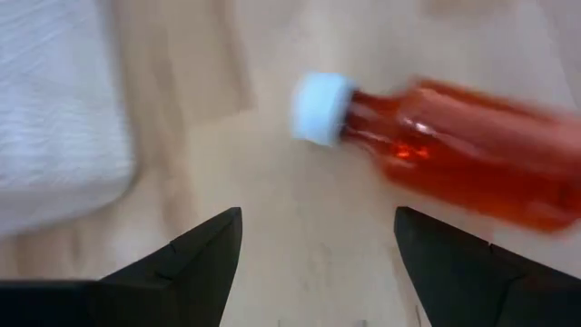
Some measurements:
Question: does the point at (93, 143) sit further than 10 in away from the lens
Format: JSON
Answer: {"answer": false}

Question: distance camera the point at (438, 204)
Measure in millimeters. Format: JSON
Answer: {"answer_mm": 132}

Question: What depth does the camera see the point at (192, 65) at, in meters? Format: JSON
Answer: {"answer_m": 0.164}

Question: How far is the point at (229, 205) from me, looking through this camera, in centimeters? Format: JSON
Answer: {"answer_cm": 15.6}

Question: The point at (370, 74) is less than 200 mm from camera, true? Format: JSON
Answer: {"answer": true}

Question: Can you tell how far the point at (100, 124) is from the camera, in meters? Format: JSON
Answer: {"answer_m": 0.142}

